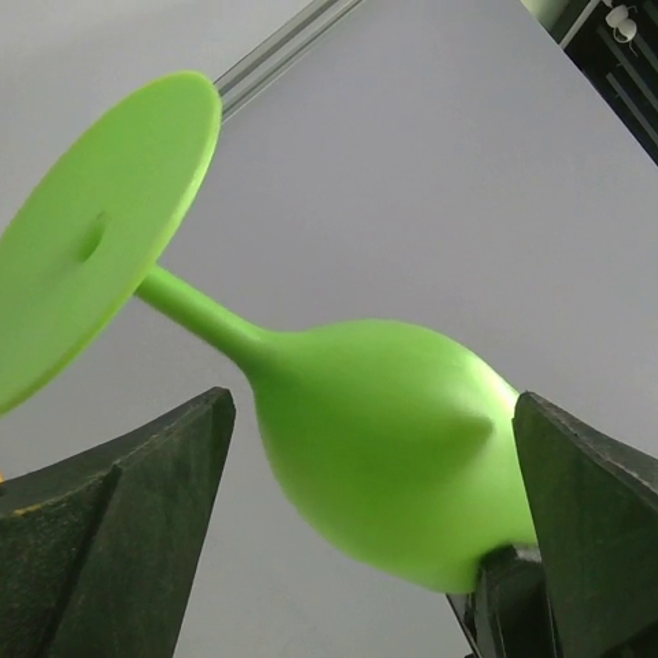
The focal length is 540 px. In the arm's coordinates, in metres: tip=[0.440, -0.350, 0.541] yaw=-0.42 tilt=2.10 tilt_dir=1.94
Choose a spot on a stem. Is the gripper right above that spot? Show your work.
Stem: pixel (232, 335)
Where the gripper would land: (366, 403)
Error right in the image ≈ -0.034 m
Error up in the image ≈ -0.020 m, ignoring height (the point only appears above the landing spot because of the viewpoint)
Image right, in the arm's axes = (cos(yaw), sin(yaw)) = (cos(-0.42), sin(-0.42)) = (0.913, -0.408)
Image up, in the arm's axes = (-sin(yaw), cos(yaw)) = (0.408, 0.913)
Move = error right · image right + error up · image up = -0.034 · (0.913, -0.408) + (-0.020) · (0.408, 0.913) = (-0.039, -0.004) m
Goal = tip + move = (0.440, -0.350) + (-0.039, -0.004) = (0.401, -0.354) m
Distance to move = √((-0.039)² + (-0.004)²) = 0.039 m
Lined up (within 0.02 m)? 0.039 ≥ 0.02, so no
